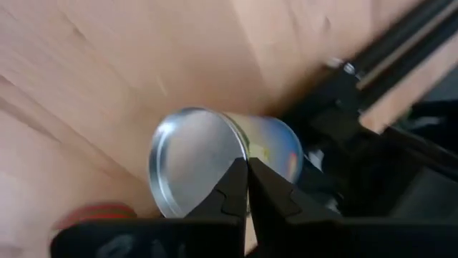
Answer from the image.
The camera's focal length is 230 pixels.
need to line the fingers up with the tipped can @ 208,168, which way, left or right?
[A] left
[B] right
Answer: A
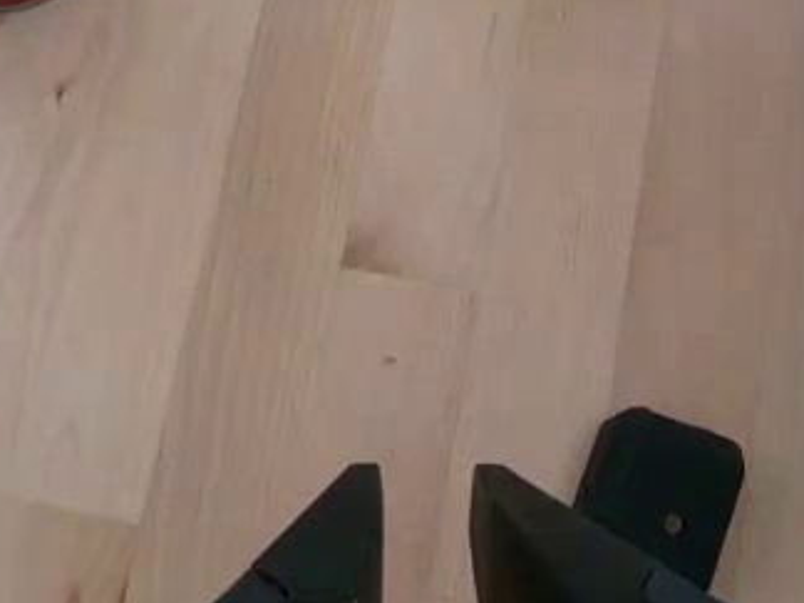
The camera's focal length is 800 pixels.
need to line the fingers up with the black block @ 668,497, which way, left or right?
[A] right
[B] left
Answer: A
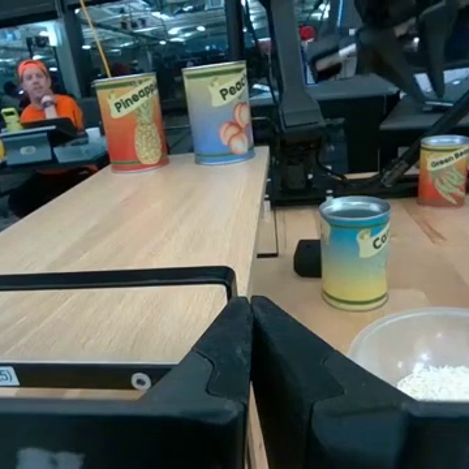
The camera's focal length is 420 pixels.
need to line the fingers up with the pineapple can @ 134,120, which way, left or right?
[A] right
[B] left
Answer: B
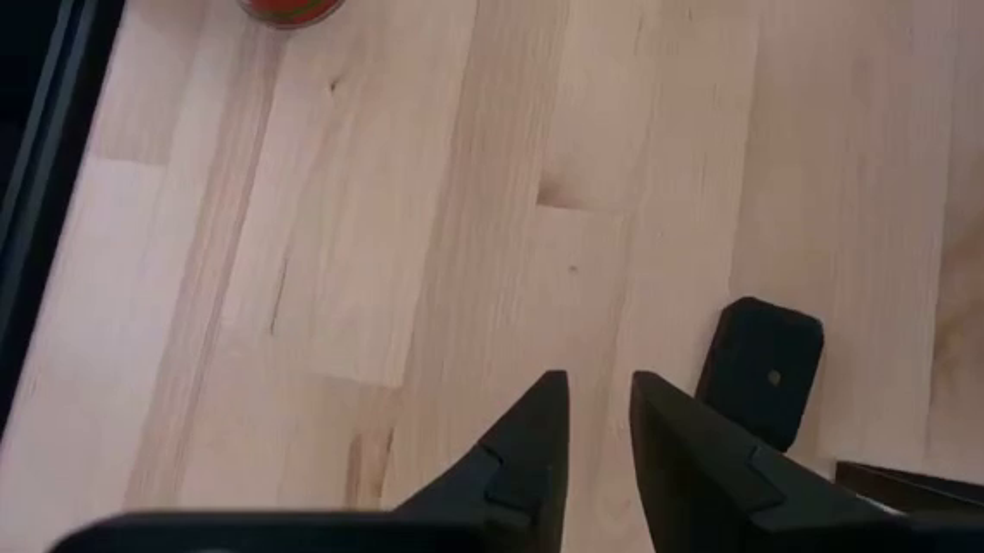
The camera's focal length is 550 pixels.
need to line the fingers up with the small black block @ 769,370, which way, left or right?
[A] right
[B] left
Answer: A
